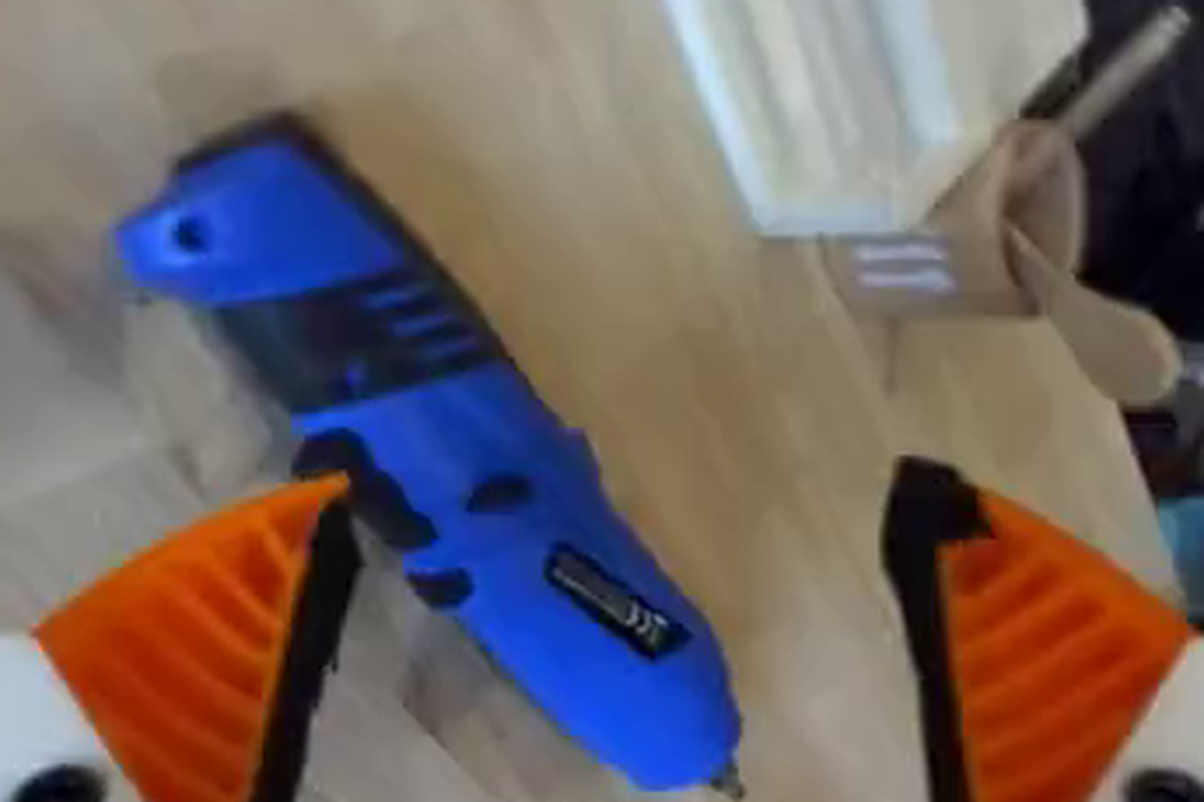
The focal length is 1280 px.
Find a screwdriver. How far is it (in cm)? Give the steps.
Location: (439, 450)
Edge pixels: (384, 537), (540, 401)
Size in pixels = √((540 − 384)² + (537 − 401)²) = 207 px
Physical size ≈ 4.4 cm
Depth = focal length × physical size / size in pixels = 1280 × 4.4 / 207 = 27.2 cm
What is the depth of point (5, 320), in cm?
24.8
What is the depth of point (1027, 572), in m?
0.157
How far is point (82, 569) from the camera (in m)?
0.262
